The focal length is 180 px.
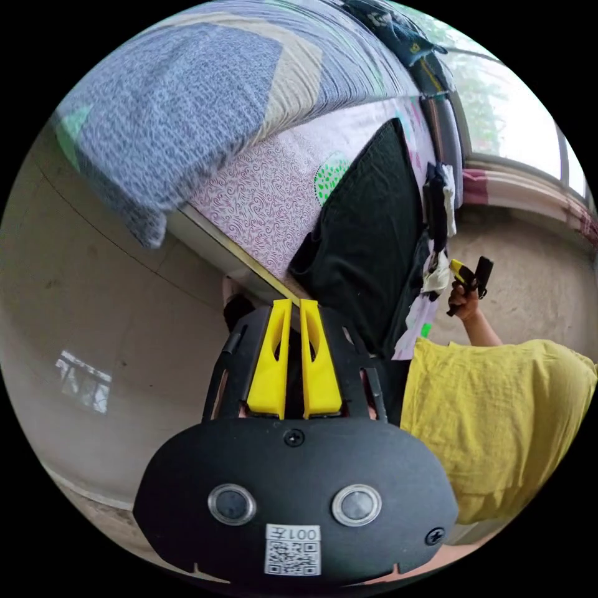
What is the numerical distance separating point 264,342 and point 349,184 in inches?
10.82

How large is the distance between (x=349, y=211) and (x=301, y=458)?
0.30 m

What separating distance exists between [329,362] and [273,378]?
27 millimetres

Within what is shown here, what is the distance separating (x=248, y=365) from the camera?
0.07 m

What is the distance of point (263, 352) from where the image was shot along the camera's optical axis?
8.2 centimetres

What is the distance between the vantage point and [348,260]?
0.28m

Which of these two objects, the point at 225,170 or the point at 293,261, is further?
the point at 293,261

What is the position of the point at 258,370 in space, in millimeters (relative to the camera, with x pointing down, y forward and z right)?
(30, 74, -19)

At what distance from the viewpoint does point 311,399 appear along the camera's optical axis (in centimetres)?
6.4

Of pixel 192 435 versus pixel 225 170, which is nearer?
pixel 192 435

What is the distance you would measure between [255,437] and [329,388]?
0.117ft

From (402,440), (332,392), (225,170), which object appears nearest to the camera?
(402,440)

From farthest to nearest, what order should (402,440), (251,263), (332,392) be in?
(251,263) > (332,392) > (402,440)

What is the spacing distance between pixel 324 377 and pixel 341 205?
0.25 metres

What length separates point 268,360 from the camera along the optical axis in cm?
7.9

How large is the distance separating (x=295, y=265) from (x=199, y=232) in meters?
0.12

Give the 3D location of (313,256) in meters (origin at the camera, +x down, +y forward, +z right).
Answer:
(-0.060, 0.222, 0.016)

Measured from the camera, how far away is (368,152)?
247 mm

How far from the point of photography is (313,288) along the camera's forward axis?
238 mm

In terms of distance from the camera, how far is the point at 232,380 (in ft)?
0.22

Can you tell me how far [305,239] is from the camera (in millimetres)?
213

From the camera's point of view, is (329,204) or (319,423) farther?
(329,204)

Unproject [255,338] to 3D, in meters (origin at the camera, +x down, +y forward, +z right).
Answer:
(0.018, 0.089, -0.024)
